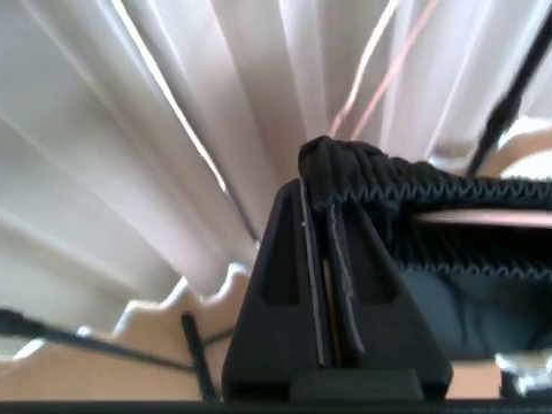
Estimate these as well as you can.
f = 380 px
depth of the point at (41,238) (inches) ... 31.5
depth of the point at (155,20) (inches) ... 19.5
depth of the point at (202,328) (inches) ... 49.5
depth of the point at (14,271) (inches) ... 34.1
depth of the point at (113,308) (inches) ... 46.4
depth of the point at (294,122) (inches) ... 29.1
